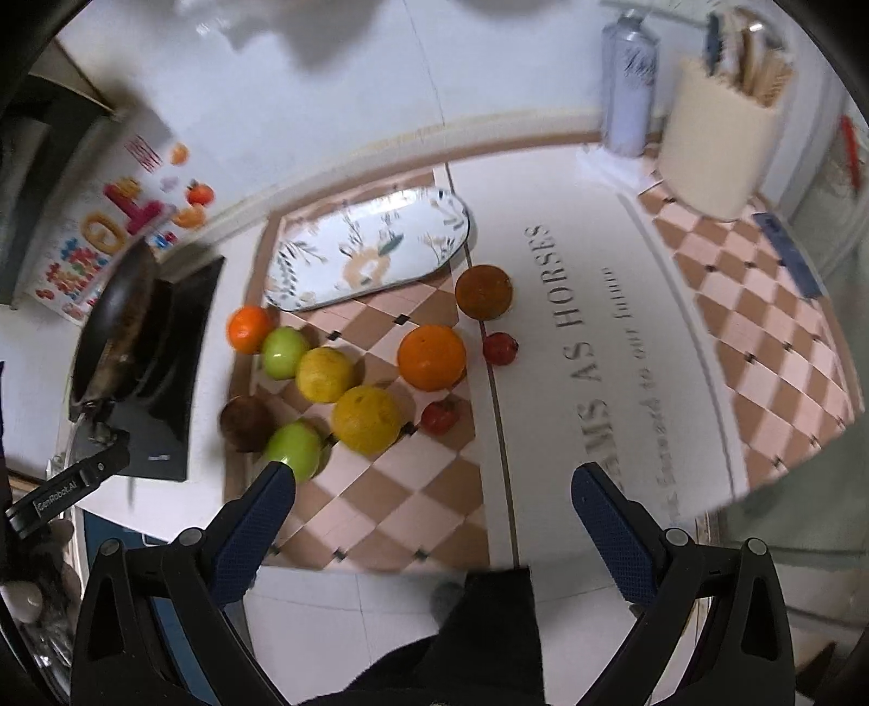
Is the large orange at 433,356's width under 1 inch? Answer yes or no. no
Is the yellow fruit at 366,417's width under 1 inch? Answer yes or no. no
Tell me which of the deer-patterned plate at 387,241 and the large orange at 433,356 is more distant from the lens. The deer-patterned plate.
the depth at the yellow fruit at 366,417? 273 millimeters.
